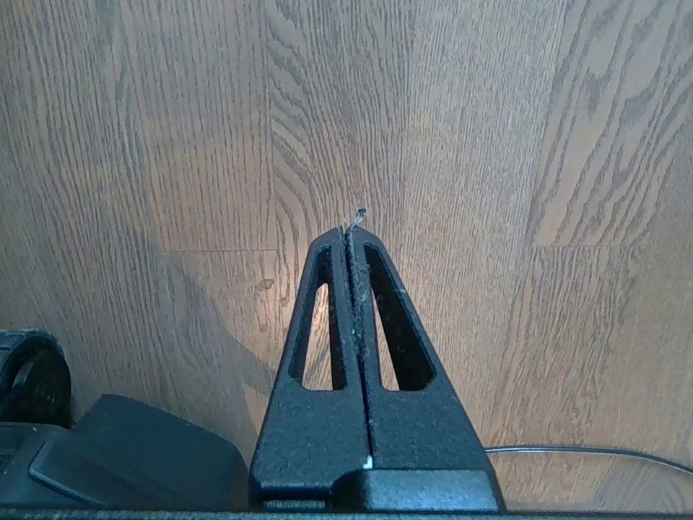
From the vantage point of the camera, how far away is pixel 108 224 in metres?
0.450

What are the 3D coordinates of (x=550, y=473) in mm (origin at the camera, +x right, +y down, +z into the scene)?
(254, 268, 602)

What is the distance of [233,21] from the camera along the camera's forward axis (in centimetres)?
38.4

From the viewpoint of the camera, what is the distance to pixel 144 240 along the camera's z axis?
0.459 m

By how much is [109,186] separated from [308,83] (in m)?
0.216

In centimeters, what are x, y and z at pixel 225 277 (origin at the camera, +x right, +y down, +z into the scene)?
(-12.8, 1.9, 47.9)

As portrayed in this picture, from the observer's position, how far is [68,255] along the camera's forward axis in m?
0.461

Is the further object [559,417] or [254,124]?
[559,417]

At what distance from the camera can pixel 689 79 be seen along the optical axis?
42.4 centimetres

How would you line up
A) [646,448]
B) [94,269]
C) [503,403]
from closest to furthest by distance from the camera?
[94,269] → [503,403] → [646,448]

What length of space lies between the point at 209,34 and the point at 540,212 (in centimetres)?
34.3

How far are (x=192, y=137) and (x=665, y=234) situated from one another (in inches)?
18.41

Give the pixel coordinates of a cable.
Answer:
(602, 451)

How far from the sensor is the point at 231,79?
0.402 m

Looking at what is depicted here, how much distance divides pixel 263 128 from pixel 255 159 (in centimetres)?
3.0

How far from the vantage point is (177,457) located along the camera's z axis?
46.1 centimetres

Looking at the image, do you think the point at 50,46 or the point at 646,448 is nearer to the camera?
the point at 50,46

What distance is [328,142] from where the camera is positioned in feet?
1.404
